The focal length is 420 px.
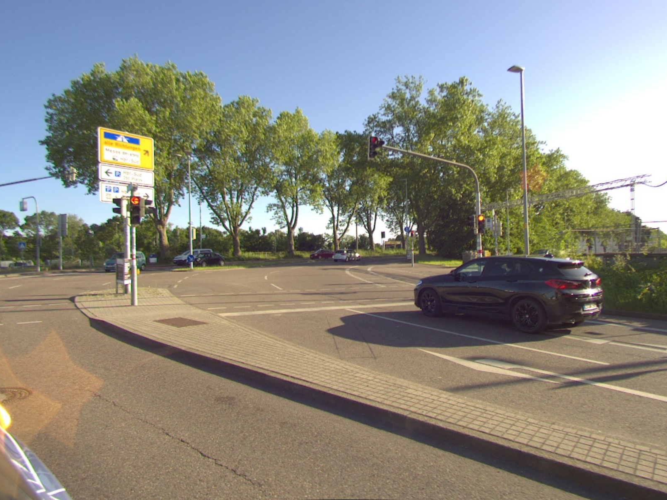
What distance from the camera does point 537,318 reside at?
7.84 m

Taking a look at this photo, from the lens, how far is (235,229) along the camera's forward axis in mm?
59222

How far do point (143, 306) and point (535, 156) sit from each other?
51.3 metres

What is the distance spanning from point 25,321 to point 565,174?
79.4 meters

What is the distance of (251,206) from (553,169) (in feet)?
148

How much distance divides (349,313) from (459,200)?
38324 mm

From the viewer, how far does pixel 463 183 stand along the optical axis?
45118 millimetres

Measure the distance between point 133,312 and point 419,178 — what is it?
38.4 m

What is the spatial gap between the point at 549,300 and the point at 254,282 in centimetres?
1599

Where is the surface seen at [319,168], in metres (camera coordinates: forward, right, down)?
(65.60, -2.25, -12.43)

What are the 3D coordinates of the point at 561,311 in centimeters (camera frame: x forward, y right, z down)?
(755, 424, 111)

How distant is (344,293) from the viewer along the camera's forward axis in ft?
53.5

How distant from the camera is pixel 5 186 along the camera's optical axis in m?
29.6

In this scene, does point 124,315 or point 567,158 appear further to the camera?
point 567,158

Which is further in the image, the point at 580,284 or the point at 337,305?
the point at 337,305

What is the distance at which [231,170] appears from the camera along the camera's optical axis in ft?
169

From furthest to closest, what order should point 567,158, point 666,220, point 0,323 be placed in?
1. point 567,158
2. point 666,220
3. point 0,323

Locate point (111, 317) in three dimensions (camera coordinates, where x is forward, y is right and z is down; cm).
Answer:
(964, -501, 148)

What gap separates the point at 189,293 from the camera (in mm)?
15833

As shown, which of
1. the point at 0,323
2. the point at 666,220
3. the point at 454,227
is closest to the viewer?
the point at 0,323

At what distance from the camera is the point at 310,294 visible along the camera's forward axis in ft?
50.9

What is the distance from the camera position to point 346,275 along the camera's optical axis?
26643 millimetres

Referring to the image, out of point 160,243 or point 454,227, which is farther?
point 160,243
